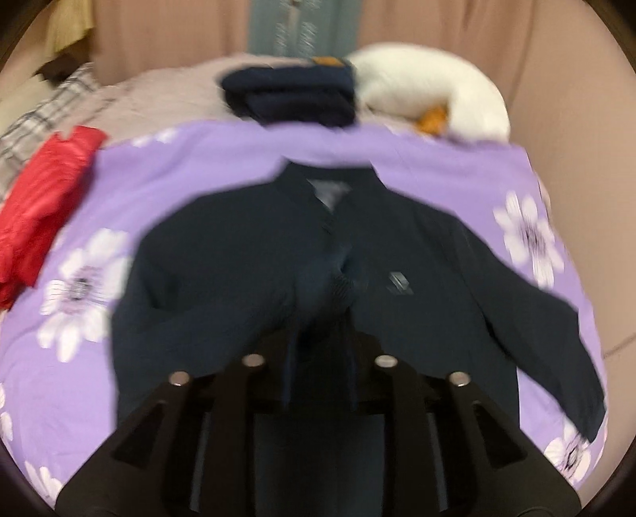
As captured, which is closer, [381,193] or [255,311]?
[255,311]

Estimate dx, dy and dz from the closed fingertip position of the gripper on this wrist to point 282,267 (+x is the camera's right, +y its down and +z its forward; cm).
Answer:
(-4.8, -1.6, 19.4)

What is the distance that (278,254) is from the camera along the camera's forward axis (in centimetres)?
33.5

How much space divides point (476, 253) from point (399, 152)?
26.5 centimetres

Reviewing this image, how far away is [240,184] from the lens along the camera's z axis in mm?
428

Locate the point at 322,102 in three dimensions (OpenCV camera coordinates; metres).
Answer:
(0.008, -0.288, 0.406)

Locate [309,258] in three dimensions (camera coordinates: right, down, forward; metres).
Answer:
(-0.012, 0.007, 0.339)

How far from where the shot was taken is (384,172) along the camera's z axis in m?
0.47

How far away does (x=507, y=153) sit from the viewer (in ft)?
1.63

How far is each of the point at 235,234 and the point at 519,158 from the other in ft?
2.50

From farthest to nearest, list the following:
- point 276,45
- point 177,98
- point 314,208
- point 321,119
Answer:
point 276,45 > point 177,98 > point 321,119 > point 314,208

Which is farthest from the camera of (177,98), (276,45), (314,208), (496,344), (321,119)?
(276,45)

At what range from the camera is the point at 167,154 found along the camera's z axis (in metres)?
0.42

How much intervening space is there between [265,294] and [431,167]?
437 millimetres

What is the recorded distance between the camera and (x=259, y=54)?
0.80m

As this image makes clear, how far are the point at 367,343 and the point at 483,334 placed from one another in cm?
29.6

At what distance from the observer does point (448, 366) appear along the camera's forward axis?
9.60 inches

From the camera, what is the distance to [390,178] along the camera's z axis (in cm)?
46.6

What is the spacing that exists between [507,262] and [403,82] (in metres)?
0.47

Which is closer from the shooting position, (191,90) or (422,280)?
(422,280)

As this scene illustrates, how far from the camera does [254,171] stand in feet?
1.48

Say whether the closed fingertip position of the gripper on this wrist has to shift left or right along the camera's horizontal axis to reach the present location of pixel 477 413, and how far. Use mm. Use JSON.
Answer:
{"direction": "right", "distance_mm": 47}

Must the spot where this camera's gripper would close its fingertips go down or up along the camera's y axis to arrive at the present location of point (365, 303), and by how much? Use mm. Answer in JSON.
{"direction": "down", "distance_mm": 29}

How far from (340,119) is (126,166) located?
499 mm

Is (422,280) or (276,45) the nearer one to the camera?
(422,280)

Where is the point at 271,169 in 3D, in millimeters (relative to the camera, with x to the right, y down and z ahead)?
(-92, -163, 455)

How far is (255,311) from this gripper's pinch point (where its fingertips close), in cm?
17.2
